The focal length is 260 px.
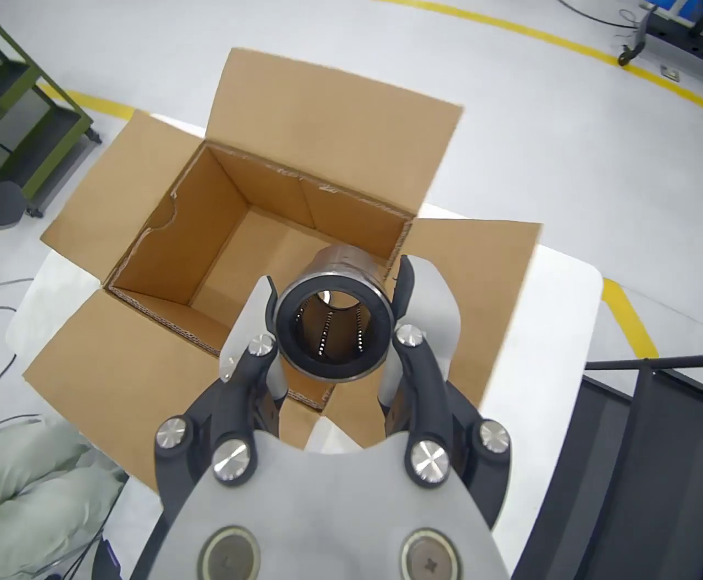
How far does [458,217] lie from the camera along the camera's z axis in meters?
0.463

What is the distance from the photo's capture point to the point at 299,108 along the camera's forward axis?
0.311 metres

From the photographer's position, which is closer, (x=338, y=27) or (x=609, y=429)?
(x=609, y=429)

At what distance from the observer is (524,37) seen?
1469mm

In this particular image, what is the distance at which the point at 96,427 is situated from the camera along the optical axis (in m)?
0.233

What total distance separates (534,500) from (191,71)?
227.1 centimetres

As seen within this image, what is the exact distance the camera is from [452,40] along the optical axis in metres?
1.459

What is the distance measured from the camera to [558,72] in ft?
4.519

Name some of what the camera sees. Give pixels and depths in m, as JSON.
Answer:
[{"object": "hollow grey metal cylinder", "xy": [335, 335], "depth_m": 0.125}]

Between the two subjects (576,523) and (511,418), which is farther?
(576,523)

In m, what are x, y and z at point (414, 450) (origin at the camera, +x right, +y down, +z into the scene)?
(0.017, 0.040, 0.059)

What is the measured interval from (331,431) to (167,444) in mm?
378

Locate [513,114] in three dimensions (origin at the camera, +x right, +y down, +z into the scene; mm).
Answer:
(897, -856, 1280)

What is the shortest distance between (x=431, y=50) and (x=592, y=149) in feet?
3.386

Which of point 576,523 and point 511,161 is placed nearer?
point 576,523

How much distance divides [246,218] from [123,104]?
173.6cm

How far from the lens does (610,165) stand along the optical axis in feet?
3.846

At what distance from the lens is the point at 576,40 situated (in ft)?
4.793
